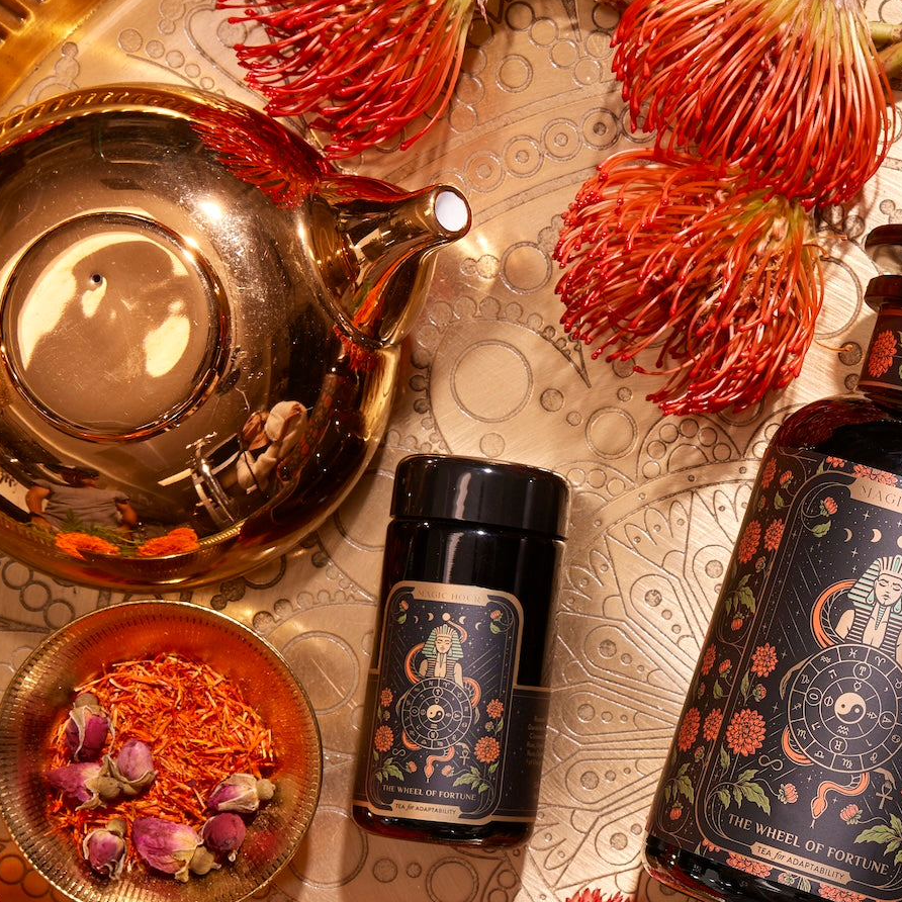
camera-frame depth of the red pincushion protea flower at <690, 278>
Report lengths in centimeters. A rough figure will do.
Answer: approx. 45 centimeters
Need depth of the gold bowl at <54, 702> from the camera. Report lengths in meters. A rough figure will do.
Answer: approx. 0.48 meters
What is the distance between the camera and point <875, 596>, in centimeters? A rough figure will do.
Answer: approx. 42 centimeters
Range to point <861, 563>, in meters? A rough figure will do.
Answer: approx. 0.42 meters
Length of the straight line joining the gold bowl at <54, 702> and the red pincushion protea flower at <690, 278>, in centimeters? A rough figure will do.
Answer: approx. 22 centimeters
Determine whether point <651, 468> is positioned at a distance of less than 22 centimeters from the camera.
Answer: nope
